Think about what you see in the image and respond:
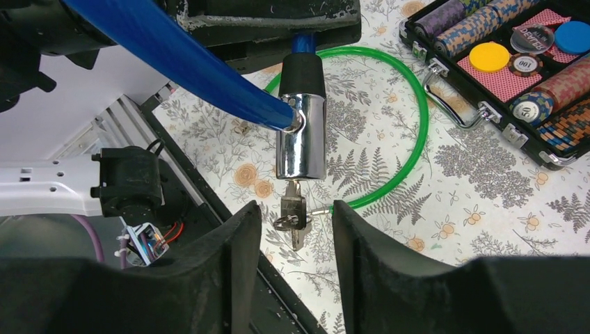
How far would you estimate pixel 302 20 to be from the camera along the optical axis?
0.139 metres

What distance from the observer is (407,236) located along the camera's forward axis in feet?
1.256

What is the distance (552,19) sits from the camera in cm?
42.7

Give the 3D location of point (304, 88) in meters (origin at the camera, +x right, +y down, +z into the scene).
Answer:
(0.003, -0.038, 0.139)

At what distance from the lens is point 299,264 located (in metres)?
0.405

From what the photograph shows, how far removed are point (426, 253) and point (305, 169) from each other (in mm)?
300

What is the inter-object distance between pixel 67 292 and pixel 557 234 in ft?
1.484

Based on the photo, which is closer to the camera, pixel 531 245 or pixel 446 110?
pixel 531 245

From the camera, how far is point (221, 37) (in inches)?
5.72

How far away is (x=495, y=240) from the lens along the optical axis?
0.356 metres

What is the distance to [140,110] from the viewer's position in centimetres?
62.2

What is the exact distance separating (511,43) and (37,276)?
56.2 centimetres

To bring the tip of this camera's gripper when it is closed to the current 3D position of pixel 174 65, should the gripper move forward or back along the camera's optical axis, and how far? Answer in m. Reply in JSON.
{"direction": "back", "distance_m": 0.076}

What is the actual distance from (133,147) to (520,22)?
573 millimetres

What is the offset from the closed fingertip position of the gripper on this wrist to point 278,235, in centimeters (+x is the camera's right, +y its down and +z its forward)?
(-2.6, 7.4, 27.7)

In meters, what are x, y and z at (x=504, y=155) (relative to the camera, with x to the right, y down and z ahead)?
(0.270, -0.020, 0.390)

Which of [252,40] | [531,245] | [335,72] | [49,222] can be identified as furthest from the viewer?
[49,222]

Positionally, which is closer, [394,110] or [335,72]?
[394,110]

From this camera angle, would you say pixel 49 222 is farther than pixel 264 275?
Yes

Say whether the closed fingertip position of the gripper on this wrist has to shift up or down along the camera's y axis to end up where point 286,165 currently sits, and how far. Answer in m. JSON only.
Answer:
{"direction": "up", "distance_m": 0.021}

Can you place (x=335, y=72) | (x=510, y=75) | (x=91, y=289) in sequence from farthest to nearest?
(x=335, y=72) > (x=510, y=75) > (x=91, y=289)

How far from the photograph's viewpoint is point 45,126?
22.59 inches

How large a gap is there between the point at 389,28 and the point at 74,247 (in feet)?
2.171

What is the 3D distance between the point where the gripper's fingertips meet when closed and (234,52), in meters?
0.094

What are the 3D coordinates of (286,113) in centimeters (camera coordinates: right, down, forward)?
(-0.4, -2.2, 11.6)

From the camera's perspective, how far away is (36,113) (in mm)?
548

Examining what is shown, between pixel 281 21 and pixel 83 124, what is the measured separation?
2.133ft
